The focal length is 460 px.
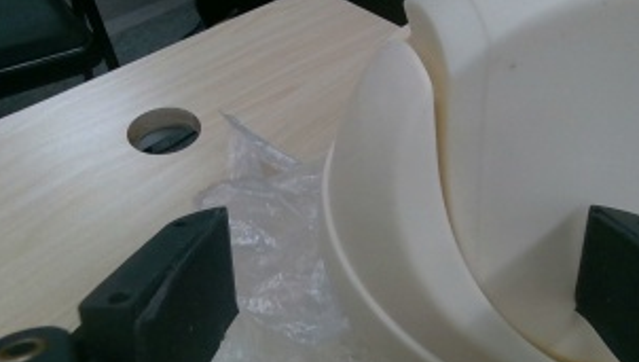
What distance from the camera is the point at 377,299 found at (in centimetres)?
10.6

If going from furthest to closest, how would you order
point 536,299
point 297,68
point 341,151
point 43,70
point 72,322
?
1. point 43,70
2. point 297,68
3. point 72,322
4. point 341,151
5. point 536,299

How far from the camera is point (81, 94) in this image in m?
0.364

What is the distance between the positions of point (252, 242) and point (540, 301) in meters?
0.093

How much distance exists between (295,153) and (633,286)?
0.274m

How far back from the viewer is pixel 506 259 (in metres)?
0.099

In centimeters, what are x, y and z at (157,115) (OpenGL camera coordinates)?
(-11.9, 4.8, -35.7)

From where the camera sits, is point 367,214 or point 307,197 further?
point 307,197

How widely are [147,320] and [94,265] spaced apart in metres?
0.224

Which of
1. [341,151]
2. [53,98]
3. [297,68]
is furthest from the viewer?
[297,68]

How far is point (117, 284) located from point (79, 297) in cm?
20.9

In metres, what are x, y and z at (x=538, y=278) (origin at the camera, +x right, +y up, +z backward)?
(0.043, -0.019, -0.085)

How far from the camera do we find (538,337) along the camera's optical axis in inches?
3.37

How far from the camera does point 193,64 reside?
0.398 meters

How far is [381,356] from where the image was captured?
4.37 inches

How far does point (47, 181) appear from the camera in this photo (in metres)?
0.305

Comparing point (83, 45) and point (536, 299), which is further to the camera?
point (83, 45)

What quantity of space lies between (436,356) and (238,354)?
3.29 inches

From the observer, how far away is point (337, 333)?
124mm

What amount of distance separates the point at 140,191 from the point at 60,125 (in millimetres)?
89

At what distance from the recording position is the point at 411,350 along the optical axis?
3.97 inches

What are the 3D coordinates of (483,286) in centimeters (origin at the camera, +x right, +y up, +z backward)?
(3.7, -2.4, -9.8)

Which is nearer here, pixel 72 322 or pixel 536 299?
pixel 536 299
